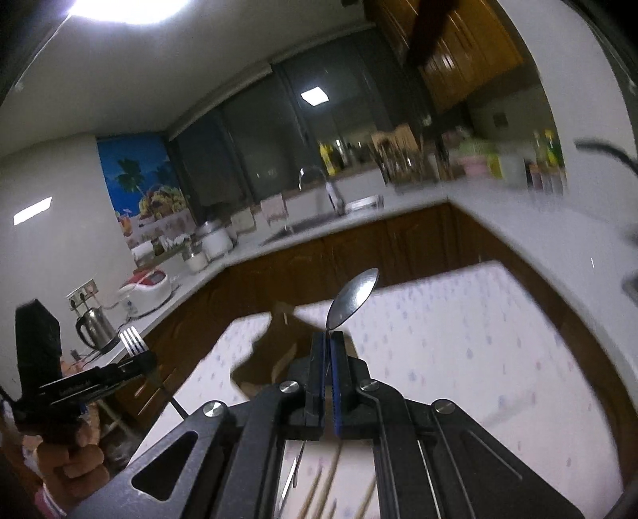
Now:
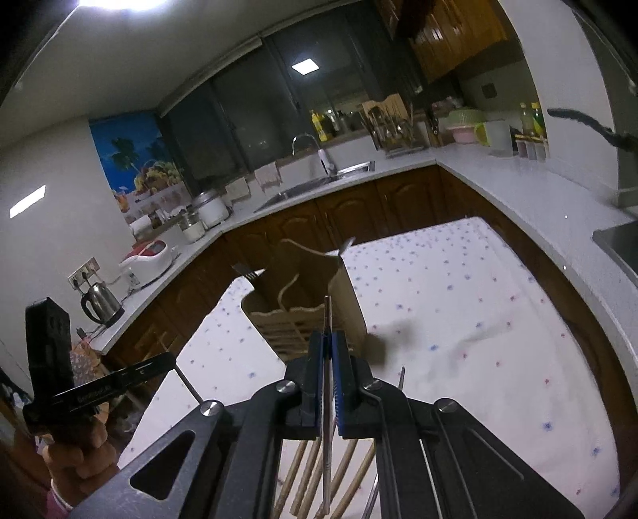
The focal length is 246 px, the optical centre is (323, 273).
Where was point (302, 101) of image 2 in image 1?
[311, 132]
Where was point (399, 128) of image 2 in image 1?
[409, 161]
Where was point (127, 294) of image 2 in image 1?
[124, 321]
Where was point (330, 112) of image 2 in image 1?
[338, 144]
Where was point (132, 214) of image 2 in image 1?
[135, 238]
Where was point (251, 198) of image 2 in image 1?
[257, 231]
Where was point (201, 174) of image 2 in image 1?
[208, 201]
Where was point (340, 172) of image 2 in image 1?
[347, 207]
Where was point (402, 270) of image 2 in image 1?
[415, 329]
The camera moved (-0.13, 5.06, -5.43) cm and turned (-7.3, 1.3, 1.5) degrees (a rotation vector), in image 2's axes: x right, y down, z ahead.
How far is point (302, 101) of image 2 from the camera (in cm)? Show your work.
Match in image 1: (311, 132)
Lens distortion: too large to triangulate
Estimated depth ≈ 162.7 cm
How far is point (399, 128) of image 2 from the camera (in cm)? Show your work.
Match in image 1: (409, 161)
Lens distortion: too large to triangulate
Estimated depth ≈ 130.6 cm
